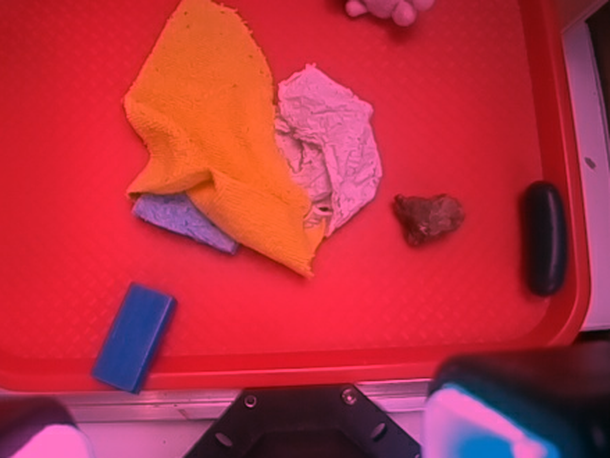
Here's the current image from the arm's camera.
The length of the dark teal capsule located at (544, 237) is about 2.9 inches.
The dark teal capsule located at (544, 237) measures 1.0 inches across.
